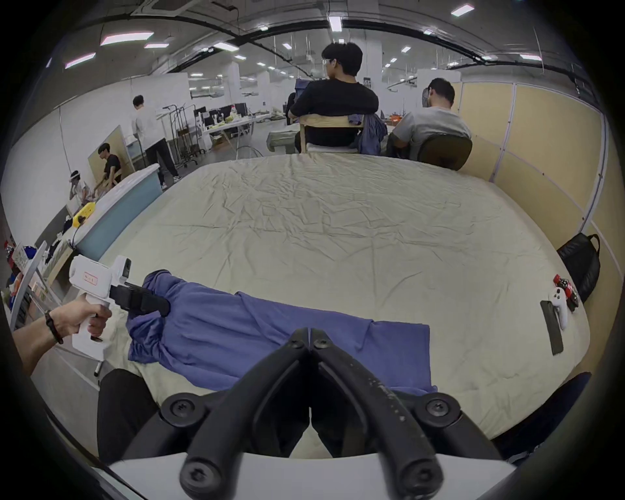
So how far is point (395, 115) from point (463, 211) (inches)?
Somewhere around 257.1 inches.

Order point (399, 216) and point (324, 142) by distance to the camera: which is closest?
Point (399, 216) is nearer the lens.

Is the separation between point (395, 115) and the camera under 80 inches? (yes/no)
No

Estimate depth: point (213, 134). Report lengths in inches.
Somewhere near 174.6 inches.

